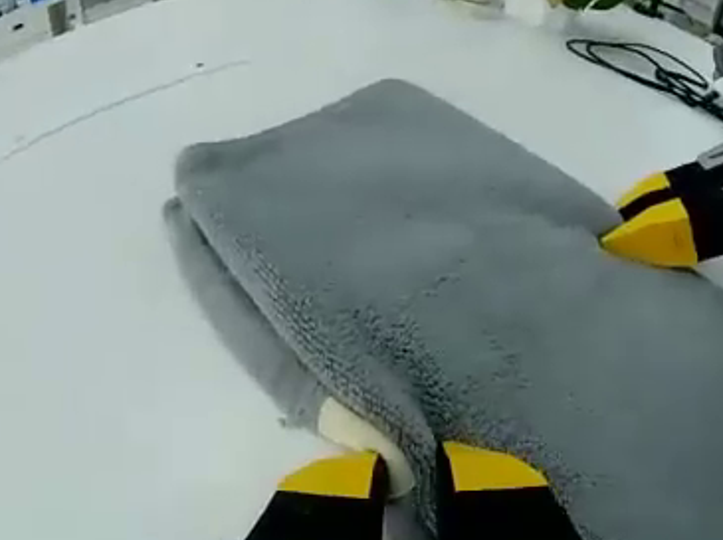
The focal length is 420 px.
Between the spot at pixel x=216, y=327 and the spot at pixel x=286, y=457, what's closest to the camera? the spot at pixel x=286, y=457
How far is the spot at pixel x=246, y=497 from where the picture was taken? 11.5 cm
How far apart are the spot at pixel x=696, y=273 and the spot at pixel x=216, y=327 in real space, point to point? 22.2 cm
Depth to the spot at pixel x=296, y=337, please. 13.3 cm
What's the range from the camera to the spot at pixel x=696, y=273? 15.9 cm
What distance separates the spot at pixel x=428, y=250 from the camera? 15.9 cm
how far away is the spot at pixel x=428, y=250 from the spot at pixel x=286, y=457 9.1 cm
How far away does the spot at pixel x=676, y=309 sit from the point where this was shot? 14.2 cm
